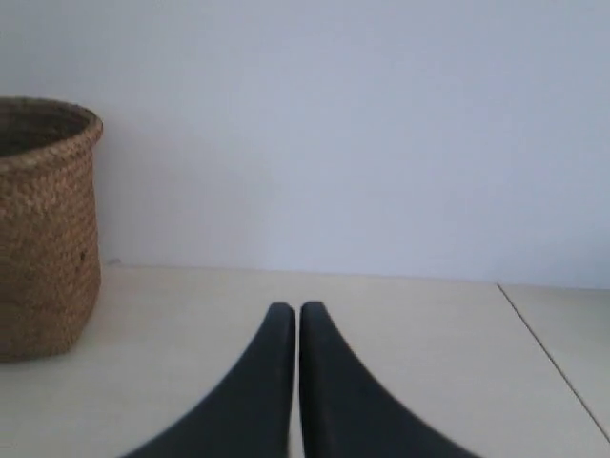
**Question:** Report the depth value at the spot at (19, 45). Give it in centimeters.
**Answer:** 55.3 centimeters

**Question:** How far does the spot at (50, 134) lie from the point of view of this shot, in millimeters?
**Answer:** 579 millimeters

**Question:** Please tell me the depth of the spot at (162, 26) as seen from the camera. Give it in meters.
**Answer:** 0.546 meters

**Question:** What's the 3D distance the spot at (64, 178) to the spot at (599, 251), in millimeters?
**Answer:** 726 millimeters

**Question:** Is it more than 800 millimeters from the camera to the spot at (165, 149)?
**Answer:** no

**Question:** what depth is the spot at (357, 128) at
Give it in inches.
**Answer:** 24.0 inches

